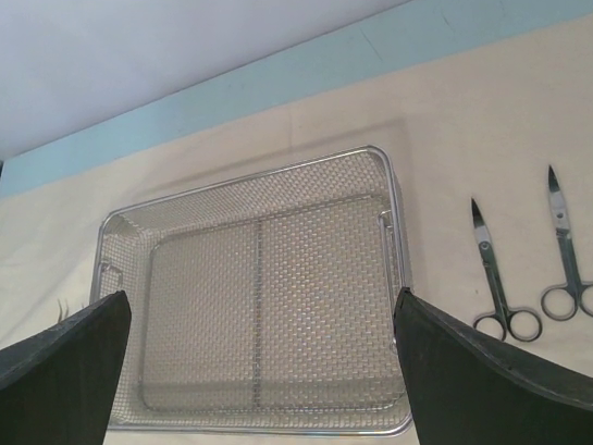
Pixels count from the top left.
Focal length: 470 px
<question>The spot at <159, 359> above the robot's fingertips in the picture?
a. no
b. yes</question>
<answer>a.</answer>
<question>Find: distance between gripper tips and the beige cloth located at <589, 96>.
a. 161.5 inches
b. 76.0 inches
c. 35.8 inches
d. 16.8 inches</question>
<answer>d.</answer>
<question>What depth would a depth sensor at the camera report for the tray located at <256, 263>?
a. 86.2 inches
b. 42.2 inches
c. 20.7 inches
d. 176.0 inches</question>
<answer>c.</answer>
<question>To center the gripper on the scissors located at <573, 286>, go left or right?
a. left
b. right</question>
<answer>b.</answer>
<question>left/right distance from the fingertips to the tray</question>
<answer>Left: 0.3 inches.</answer>
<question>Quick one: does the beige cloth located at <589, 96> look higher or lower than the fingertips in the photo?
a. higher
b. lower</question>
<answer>a.</answer>
